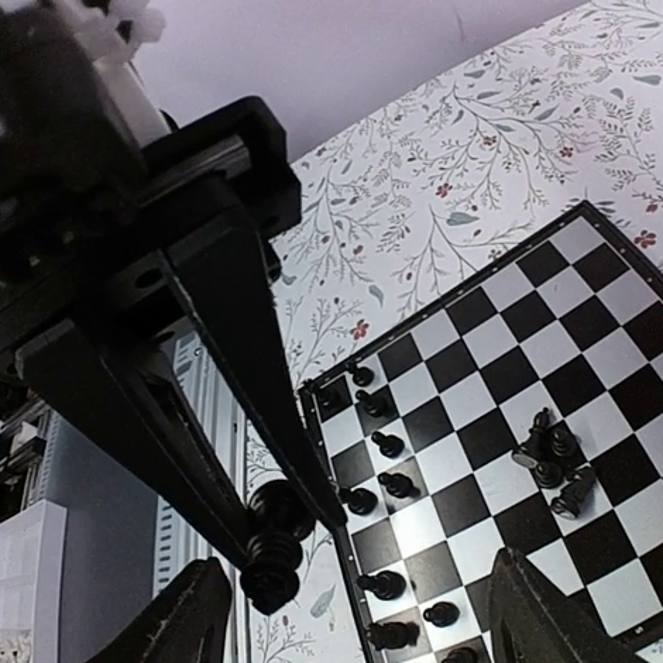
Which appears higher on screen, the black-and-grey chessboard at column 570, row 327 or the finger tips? the black-and-grey chessboard at column 570, row 327
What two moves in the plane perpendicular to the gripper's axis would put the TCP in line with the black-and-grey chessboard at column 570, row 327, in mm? 143 millimetres right; 32 millimetres down
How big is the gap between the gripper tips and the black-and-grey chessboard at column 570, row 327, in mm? 250 millimetres
